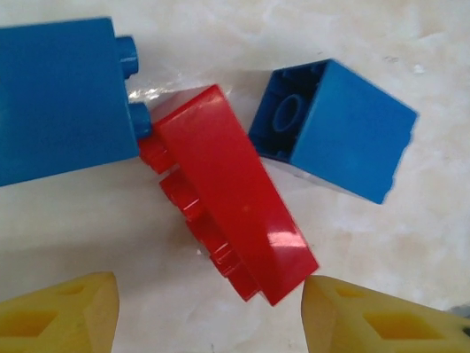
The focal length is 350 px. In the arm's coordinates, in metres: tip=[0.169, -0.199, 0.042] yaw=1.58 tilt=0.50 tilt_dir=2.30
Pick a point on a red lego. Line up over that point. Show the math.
Red lego: pixel (231, 201)
Going straight down, the gripper lands at: (177, 251)
Error right in the image ~ 0.005 m
Error up in the image ~ 0.024 m
Image right, in the arm's axes = (cos(yaw), sin(yaw)) = (cos(1.58), sin(1.58)) = (-0.009, 1.000)
Image up, in the arm's axes = (-sin(yaw), cos(yaw)) = (-1.000, -0.009)
Move = error right * image right + error up * image up = 0.005 * (-0.009, 1.000) + 0.024 * (-1.000, -0.009) = (-0.024, 0.005) m
Goal = tip + move = (0.169, -0.199) + (-0.024, 0.005) = (0.145, -0.194) m
Distance to move = sqrt((-0.024)**2 + 0.005**2) = 0.025 m
Lined up before moving (within 0.02 m)? 0.025 >= 0.02, so no
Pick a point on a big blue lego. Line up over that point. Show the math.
Big blue lego: pixel (32, 99)
Going straight down, the gripper lands at: (177, 251)
Error right in the image ~ -0.041 m
Error up in the image ~ 0.049 m
Image right, in the arm's axes = (cos(yaw), sin(yaw)) = (cos(1.58), sin(1.58)) = (-0.009, 1.000)
Image up, in the arm's axes = (-sin(yaw), cos(yaw)) = (-1.000, -0.009)
Move = error right * image right + error up * image up = -0.041 * (-0.009, 1.000) + 0.049 * (-1.000, -0.009) = (-0.049, -0.041) m
Goal = tip + move = (0.169, -0.199) + (-0.049, -0.041) = (0.120, -0.240) m
Distance to move = sqrt((-0.049)**2 + (-0.041)**2) = 0.064 m
Lined up before moving (within 0.02 m)? 0.064 >= 0.02, so no
